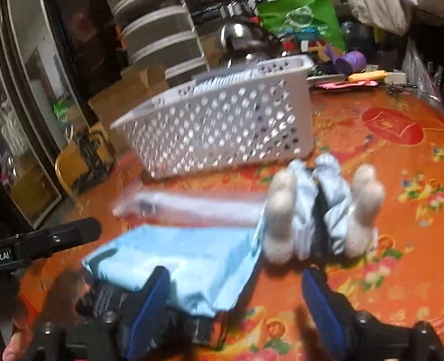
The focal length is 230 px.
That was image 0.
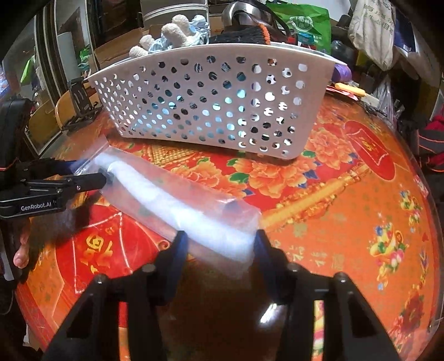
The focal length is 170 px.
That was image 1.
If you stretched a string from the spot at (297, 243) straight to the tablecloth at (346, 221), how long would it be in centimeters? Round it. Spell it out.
six centimetres
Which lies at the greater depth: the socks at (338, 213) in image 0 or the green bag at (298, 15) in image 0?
the green bag
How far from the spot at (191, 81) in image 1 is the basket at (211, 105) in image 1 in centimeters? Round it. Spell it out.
three centimetres
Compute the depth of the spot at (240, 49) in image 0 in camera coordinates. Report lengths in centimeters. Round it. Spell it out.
forty-six centimetres
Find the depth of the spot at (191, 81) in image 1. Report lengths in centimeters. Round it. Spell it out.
twelve centimetres
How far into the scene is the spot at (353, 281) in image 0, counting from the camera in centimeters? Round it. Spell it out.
fourteen centimetres
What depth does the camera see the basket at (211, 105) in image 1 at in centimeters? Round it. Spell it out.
fourteen centimetres
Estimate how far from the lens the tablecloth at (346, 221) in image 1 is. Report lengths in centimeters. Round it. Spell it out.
thirteen centimetres
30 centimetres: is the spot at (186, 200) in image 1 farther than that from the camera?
nope
